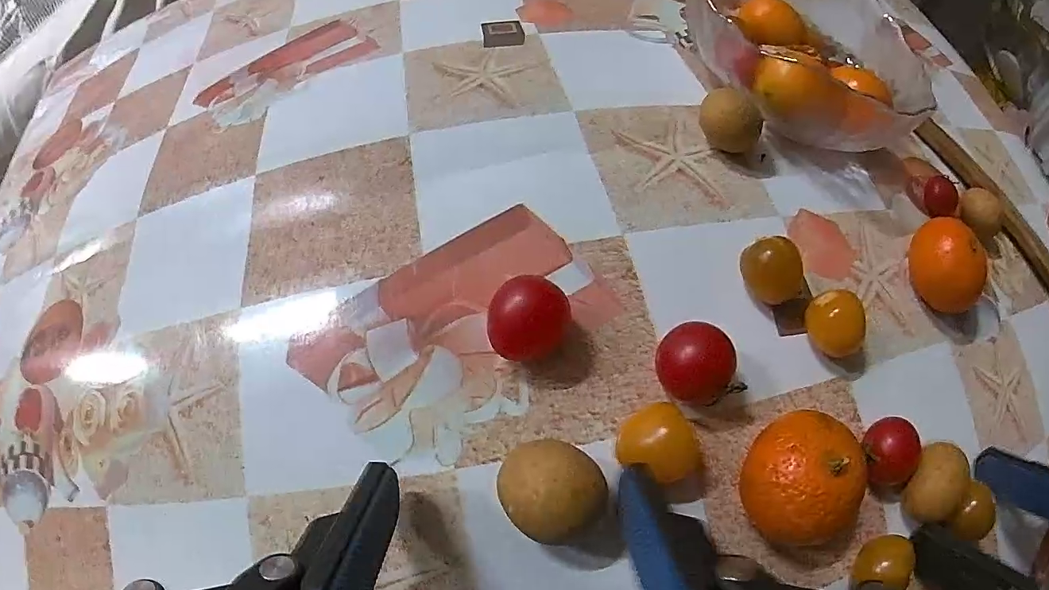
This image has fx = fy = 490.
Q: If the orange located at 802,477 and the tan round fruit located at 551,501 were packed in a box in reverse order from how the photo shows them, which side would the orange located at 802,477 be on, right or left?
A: left
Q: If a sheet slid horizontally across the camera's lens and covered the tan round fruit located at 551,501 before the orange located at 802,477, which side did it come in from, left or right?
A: left
